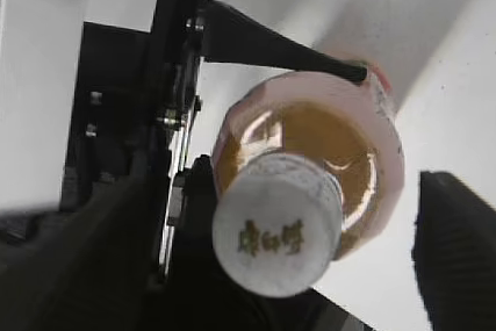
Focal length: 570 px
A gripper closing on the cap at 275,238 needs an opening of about 29 millimeters.
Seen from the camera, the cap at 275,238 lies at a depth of 127 millimeters.
